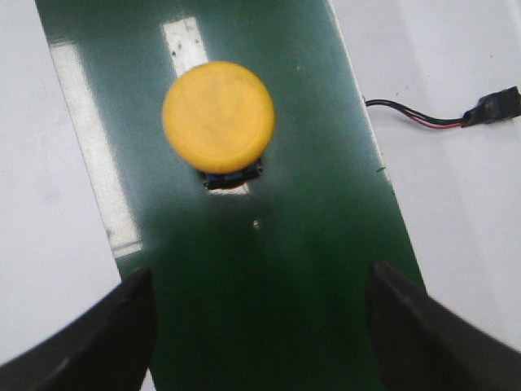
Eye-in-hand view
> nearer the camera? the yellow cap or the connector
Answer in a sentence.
In this photo, of the yellow cap and the connector, the one closer to the camera is the yellow cap.
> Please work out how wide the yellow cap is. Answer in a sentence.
The breadth of the yellow cap is about 3.9 cm.
